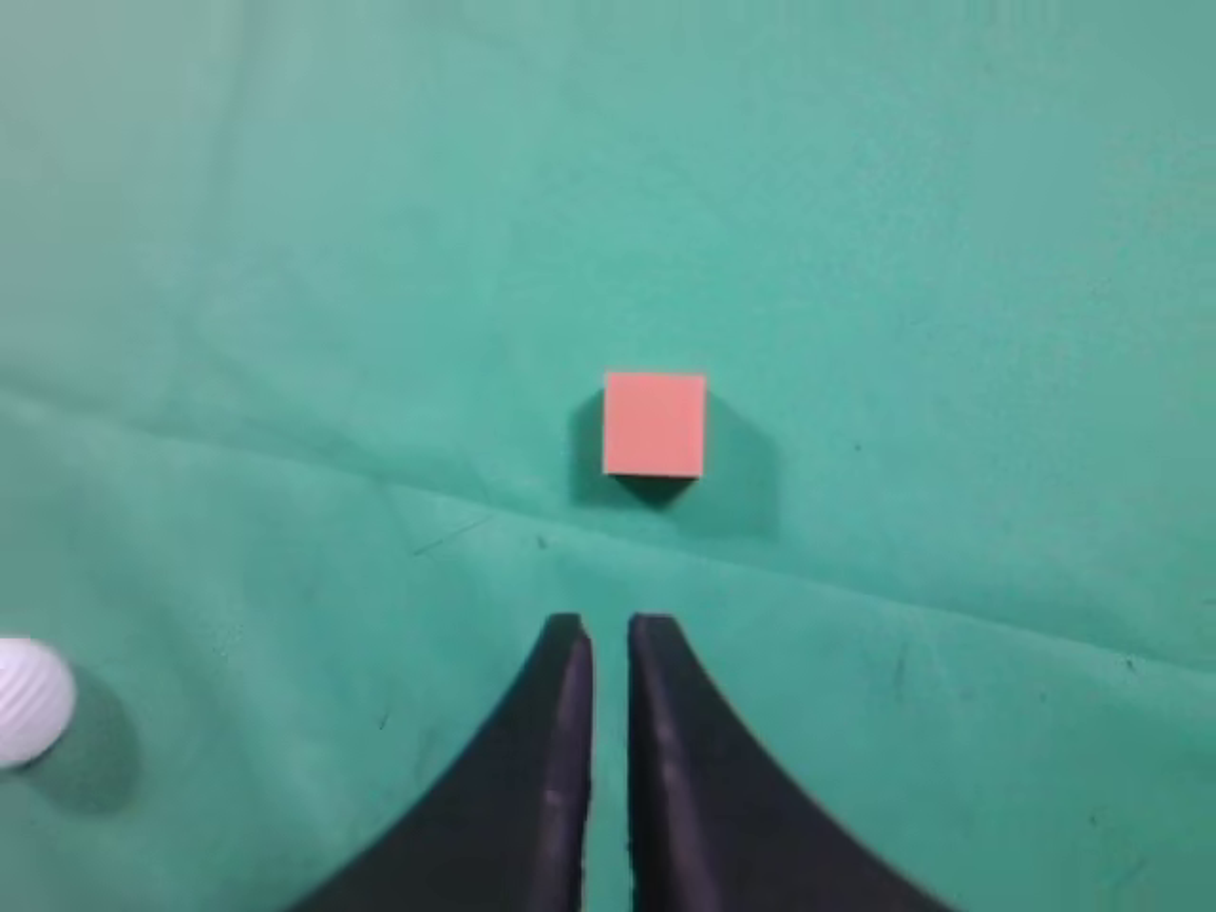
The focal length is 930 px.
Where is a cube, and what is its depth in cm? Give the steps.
Location: (656, 420)
Edge pixels: (653, 475), (656, 374)
Size in the image = sqrt((656 - 653)**2 + (475 - 374)**2) = 101 px
Actual size ~ 3.6 cm
Distance = focal length * actual size / size in the image = 930 * 3.6 / 101 = 33.1 cm
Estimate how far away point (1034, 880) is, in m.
0.346
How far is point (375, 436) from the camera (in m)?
0.371
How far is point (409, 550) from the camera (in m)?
0.362
